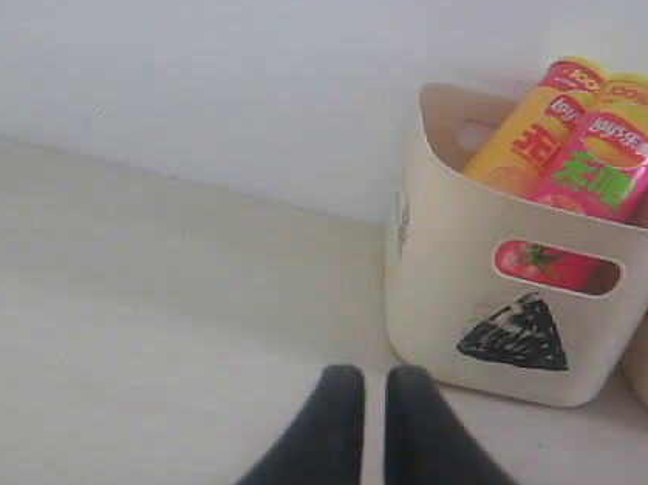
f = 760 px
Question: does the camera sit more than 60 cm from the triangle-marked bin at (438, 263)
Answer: No

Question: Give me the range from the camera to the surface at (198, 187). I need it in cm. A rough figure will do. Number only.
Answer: 67

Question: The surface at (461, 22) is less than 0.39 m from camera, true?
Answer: No

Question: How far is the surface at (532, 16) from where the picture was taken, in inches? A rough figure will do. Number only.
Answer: 23

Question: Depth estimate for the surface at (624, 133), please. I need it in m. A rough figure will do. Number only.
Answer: 0.49

